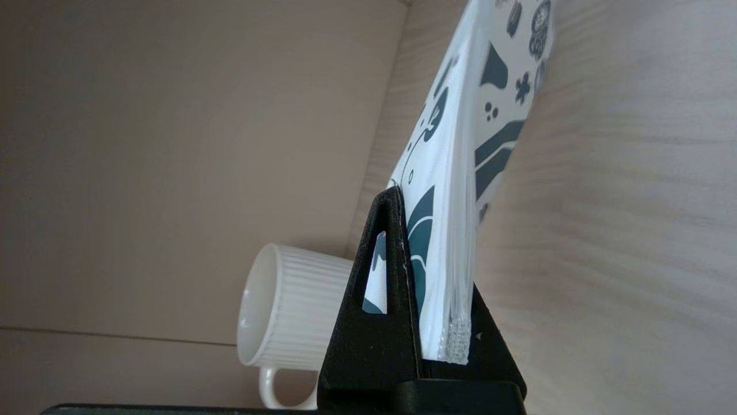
Taking depth into account, what's the distance between the surface at (545, 251) and the surface at (112, 216)? Tell me briefly. 32.3 centimetres or so.
What's the camera depth reading for the surface at (118, 60)? Tell me briefly. About 30.2 centimetres.
For my depth test, please say which of the surface at (112, 216) and the surface at (545, 251) is the farther object. Answer in a sentence. It's the surface at (112, 216).
Depth reading at the surface at (667, 357)? Answer in a sentence. The camera is 14.8 centimetres from the surface at (667, 357).
how far away is the surface at (550, 287) from the camera in this shot
Tell me briefly. Estimated at 19.5 centimetres.
What's the 3D distance the surface at (550, 287) to the surface at (118, 60)? Answer in a sentence. It's about 35.2 centimetres.
